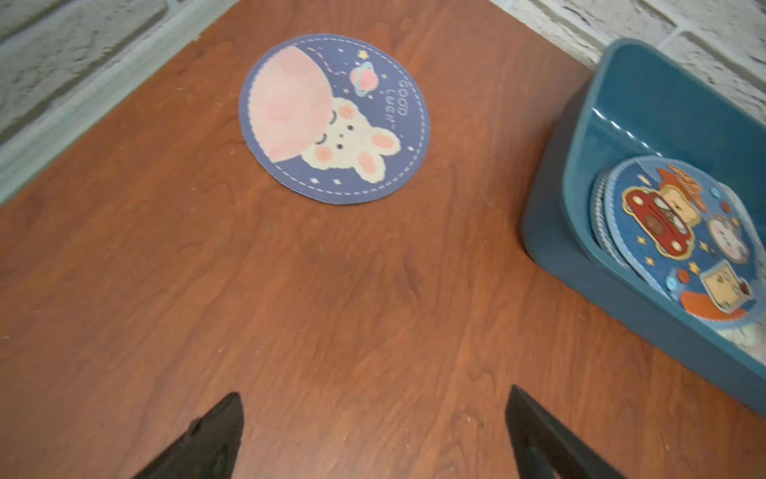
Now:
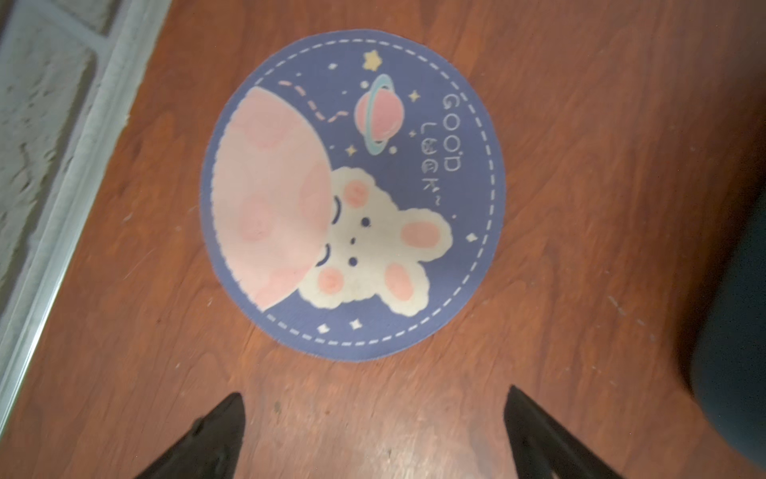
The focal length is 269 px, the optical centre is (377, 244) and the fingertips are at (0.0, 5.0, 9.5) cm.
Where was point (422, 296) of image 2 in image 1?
[380, 173]
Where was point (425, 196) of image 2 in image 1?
[386, 123]
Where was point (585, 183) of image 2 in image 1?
[469, 138]
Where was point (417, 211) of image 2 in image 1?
[381, 129]
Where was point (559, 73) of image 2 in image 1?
[456, 88]
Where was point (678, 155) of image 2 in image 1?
[510, 137]
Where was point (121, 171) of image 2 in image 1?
[183, 63]
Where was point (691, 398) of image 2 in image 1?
[526, 255]
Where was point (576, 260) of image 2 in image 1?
[465, 173]
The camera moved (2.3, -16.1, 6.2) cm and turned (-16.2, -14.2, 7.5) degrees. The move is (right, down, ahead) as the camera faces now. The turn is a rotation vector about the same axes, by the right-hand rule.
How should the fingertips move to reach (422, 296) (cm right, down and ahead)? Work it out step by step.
Same point in image 1: (380, 173)
Lens distortion: small
With the camera's turn undone = (380, 173) rotated by (16.2, 14.2, -7.5) degrees = (437, 74)
Parallax in y = 74 − 296 = -222 px
Pixels from centre = 74 − 244 = -170 px
Depth = (focal length × move down − pixels from centre × move ahead) / parallax = (269 × (-16.1) − (-170) × 6.2) / (-222) = (-4330.9 − (-1054)) / (-222) = -3276.9 / (-222) = 14.8 cm
Right of the camera ≈ 2.4 cm
Down from the camera ≈ 2.7 cm
From the fingertips = (right, down, depth) − fingertips = (2.4, 2.7, 14.8) − (0.0, 5.0, 9.5) = (2.4, -2.3, 5.3) cm
Between the fingers? no
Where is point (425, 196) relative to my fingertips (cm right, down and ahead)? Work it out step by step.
Same point in image 1: (386, 123)
Lens distortion: small
With the camera's turn undone = (386, 123) rotated by (16.2, 14.2, -7.5) degrees = (438, 2)
Parallax in y = 2 − 196 = -194 px
Pixels from centre = 2 − 244 = -242 px
Depth = (focal length × move down − pixels from centre × move ahead) / parallax = (269 × (-16.1) − (-242) × 6.2) / (-194) = (-4330.9 − (-1500.4)) / (-194) = -2830.5 / (-194) = 14.6 cm
Right of the camera = (x − centre x) × depth / focal length = (425 − 377) × 14.6 / 269 = 2.6 cm
Down from the camera = (y − centre y) × depth / focal length = (196 − 244) × 14.6 / 269 = -2.6 cm
From the fingertips = (right, down, depth) − fingertips = (2.6, -2.6, 14.6) − (0.0, 5.0, 9.5) = (2.6, -7.6, 5.1) cm
Between the fingers? no
